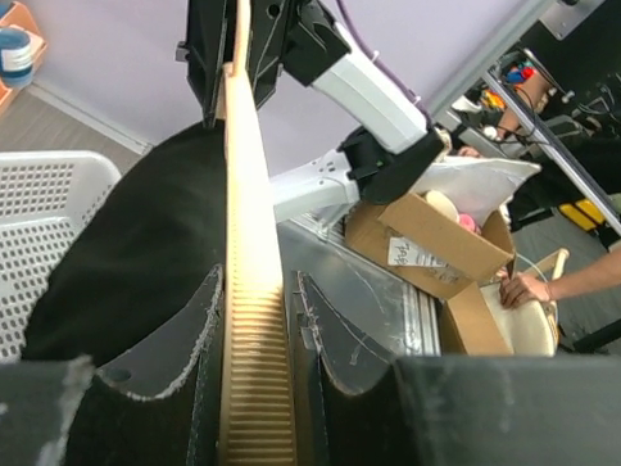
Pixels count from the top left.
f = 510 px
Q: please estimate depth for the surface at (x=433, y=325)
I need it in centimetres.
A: 108.5 cm
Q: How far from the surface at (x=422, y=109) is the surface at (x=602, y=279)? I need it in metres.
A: 1.099 m
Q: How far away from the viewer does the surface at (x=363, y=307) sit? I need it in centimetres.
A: 98.9 cm
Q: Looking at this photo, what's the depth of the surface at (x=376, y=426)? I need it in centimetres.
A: 4.9 cm
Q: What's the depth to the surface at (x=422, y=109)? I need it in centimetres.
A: 60.3 cm
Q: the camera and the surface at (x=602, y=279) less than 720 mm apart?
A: no
